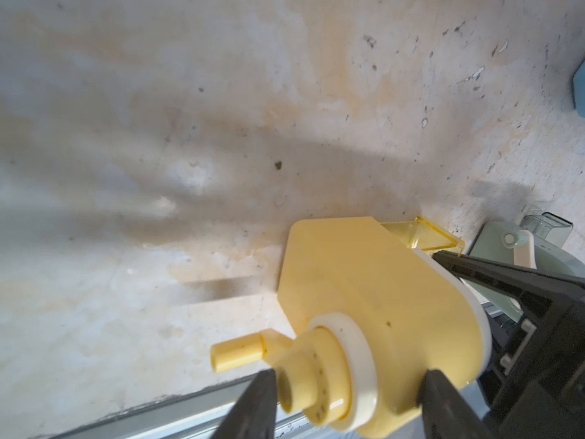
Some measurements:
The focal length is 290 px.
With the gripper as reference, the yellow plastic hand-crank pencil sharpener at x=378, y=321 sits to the right.
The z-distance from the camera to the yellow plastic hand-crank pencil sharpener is 0.10m.
